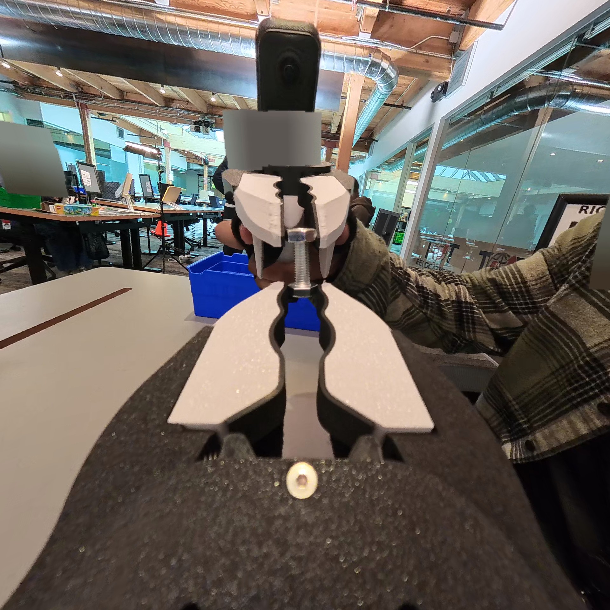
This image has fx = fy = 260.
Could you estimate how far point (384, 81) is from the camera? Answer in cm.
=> Around 322.6 cm.
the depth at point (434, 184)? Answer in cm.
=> Around 406.3 cm.
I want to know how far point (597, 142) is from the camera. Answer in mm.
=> Around 2519 mm.
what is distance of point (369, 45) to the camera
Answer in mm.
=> Around 3139 mm.
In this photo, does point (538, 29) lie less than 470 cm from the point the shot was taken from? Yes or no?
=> Yes.
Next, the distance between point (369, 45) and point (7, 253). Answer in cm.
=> Around 506.2 cm.
